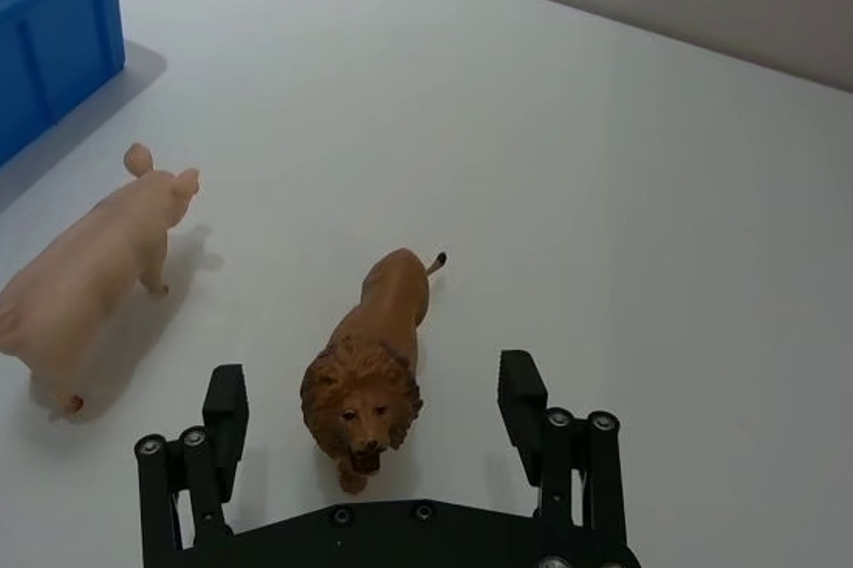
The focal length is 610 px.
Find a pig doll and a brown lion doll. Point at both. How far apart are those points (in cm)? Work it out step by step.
Pig doll: at (50, 311), depth: about 17.1 cm
Brown lion doll: at (359, 390), depth: about 15.8 cm
Difference in the image plane: about 8.9 cm
Depth difference = 17.1 - 15.8 = 1.3 cm
Total distance = sqrt(difference in the image plane^2 + depth difference^2) = sqrt(8.9^2 + 1.3^2) = 9.0 cm
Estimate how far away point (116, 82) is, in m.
0.316
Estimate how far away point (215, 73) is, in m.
0.334
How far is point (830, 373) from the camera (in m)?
0.255
